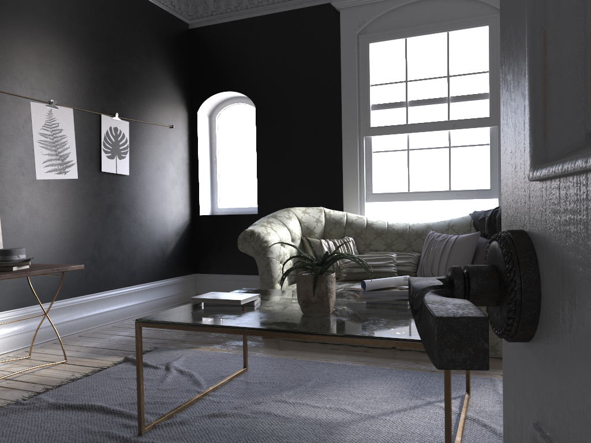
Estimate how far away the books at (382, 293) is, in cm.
278.6
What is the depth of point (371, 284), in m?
2.748
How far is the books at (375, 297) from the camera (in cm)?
280.3
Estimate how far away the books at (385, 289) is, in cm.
278.1
